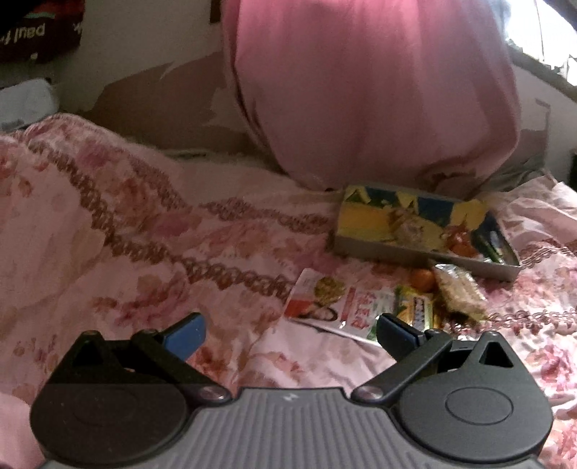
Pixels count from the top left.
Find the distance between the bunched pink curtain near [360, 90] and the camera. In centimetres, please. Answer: It's roughly 62.0 centimetres from the lens.
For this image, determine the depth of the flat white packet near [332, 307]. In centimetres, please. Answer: It's roughly 32.4 centimetres from the lens.
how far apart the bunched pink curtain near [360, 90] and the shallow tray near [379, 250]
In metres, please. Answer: It's about 0.492 metres.
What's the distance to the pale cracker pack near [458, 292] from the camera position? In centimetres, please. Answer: 30.7 centimetres from the camera.
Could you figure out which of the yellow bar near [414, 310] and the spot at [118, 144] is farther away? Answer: I think the spot at [118, 144].
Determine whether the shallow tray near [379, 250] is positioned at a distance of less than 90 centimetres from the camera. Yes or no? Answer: Yes
